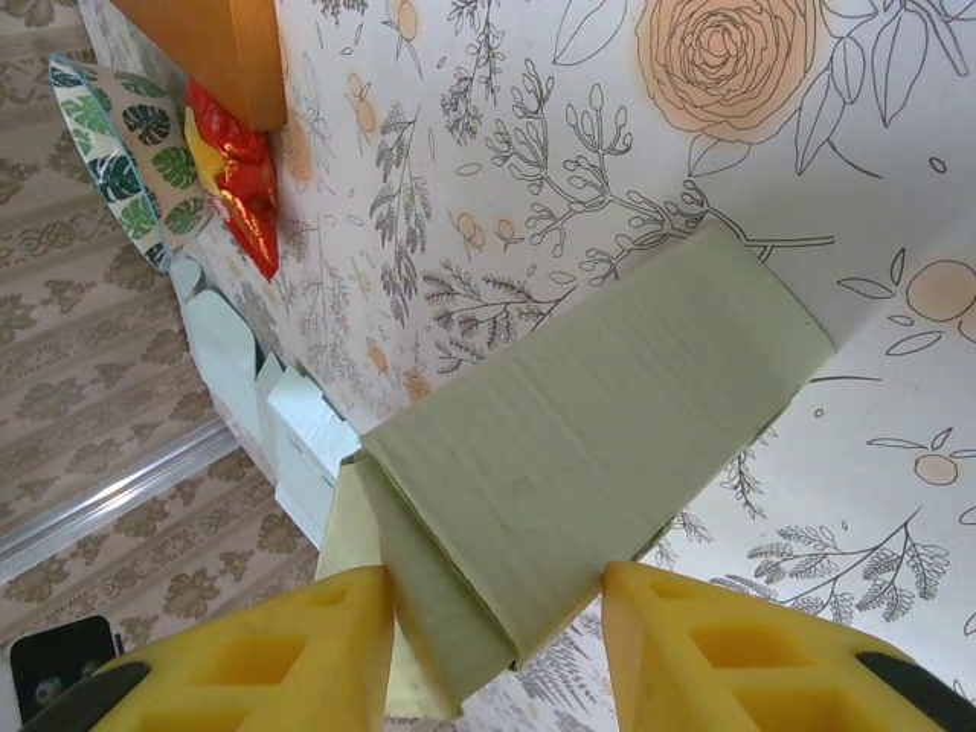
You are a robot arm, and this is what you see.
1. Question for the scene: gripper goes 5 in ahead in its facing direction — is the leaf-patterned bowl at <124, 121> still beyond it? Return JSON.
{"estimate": true}
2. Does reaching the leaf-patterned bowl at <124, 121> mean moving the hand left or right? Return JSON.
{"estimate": "left"}
